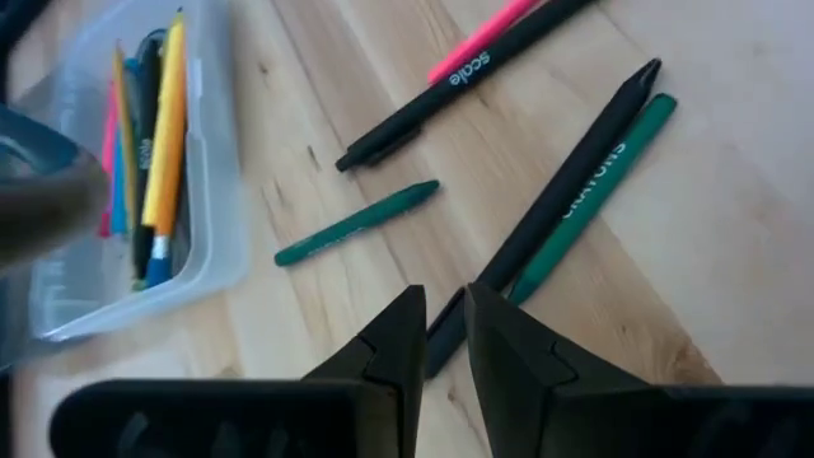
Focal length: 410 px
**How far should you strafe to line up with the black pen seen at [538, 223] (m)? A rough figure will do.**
right 0.03m

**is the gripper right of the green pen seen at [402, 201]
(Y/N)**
Y

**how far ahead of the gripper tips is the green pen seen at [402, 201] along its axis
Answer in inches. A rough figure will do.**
3in

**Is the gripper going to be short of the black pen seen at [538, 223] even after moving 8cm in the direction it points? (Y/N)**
N

